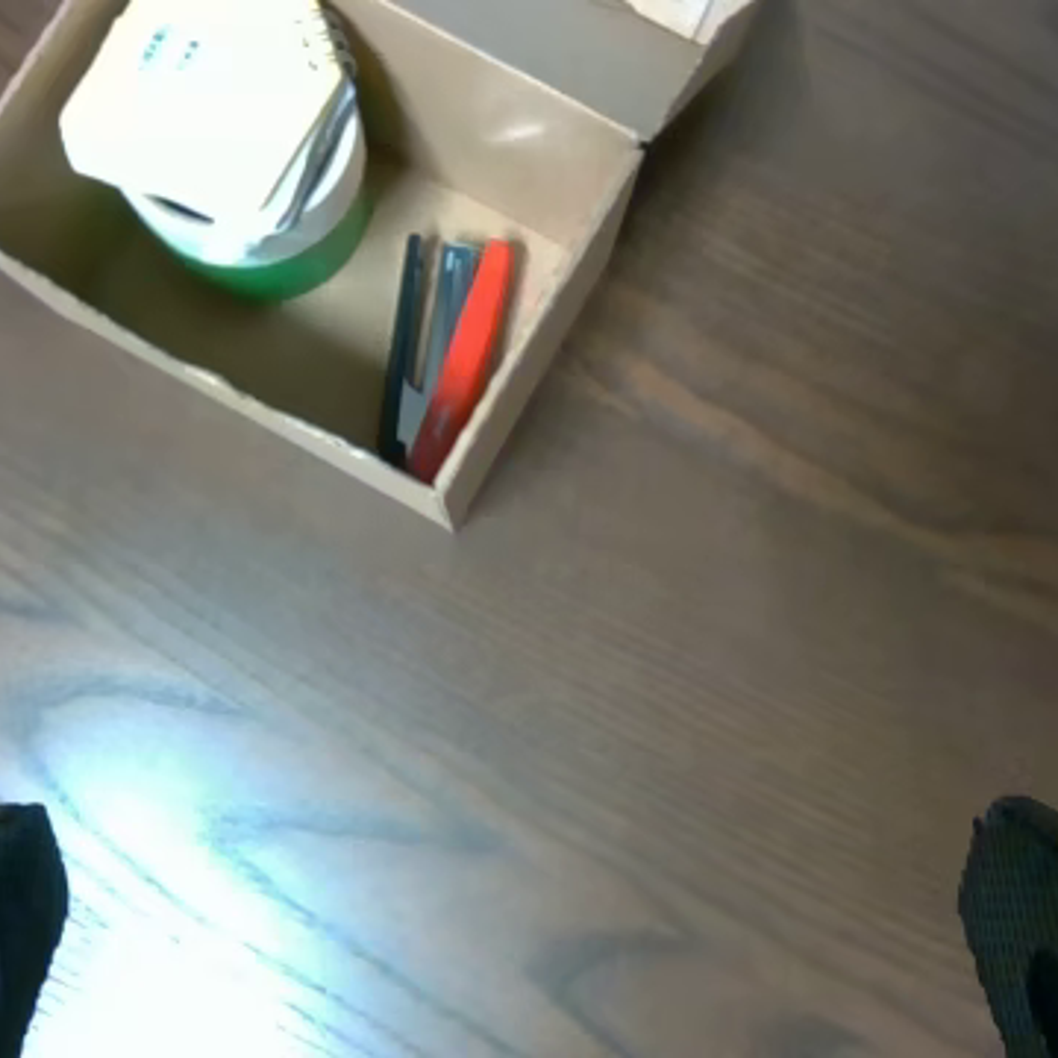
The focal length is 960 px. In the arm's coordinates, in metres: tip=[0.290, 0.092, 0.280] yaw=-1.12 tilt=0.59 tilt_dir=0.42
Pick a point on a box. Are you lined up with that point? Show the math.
Box: at (518, 89)
Going straight down, the gripper lands at: (493, 726)
Gap right in the image ≈ 0.007 m
Gap up in the image ≈ 0.214 m
Image right, in the arm's axes = (cos(yaw), sin(yaw)) = (cos(-1.12), sin(-1.12)) = (0.436, -0.900)
Image up, in the arm's axes = (-sin(yaw), cos(yaw)) = (0.900, 0.436)
Move = gap right × image right + gap up × image up = 0.007 × (0.436, -0.900) + 0.214 × (0.900, 0.436) = (0.196, 0.087) m
Goal = tip + move = (0.290, 0.092) + (0.196, 0.087) = (0.486, 0.179) m
Distance to move = √(0.196² + 0.087²) = 0.214 m
Lined up (within 0.02 m)? 0.214 ≥ 0.02, so no
